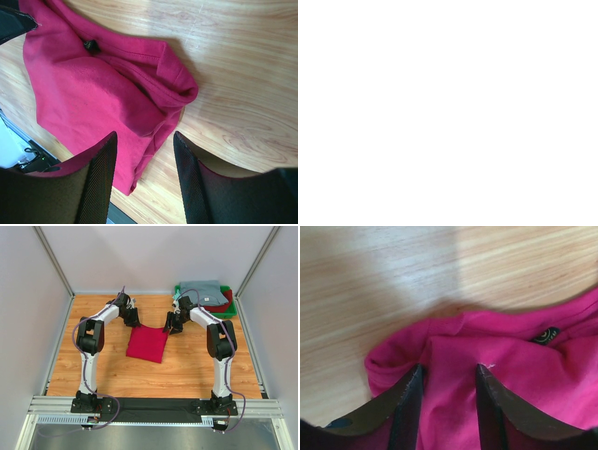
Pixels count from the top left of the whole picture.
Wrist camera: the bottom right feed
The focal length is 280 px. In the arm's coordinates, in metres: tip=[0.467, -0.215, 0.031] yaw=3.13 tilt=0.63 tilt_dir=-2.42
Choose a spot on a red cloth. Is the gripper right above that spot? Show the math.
Red cloth: pixel (453, 396)
Where the gripper would land: (448, 373)
Offset right in the image ~ -0.001 m
Offset up in the image ~ -0.011 m
Image right, in the arm's axes = (cos(yaw), sin(yaw)) = (cos(3.13), sin(3.13)) = (-1.000, 0.012)
Image up, in the arm's axes = (-sin(yaw), cos(yaw)) = (-0.012, -1.000)
Move = offset right * image right + offset up * image up = -0.001 * (-1.000, 0.012) + (-0.011) * (-0.012, -1.000) = (0.001, 0.011) m
Target = tip + move = (0.467, -0.215) + (0.001, 0.011) = (0.468, -0.204) m
Distance to move = sqrt(0.001**2 + 0.011**2) = 0.011 m
Lined up (within 0.02 m)? 0.011 < 0.02, so yes
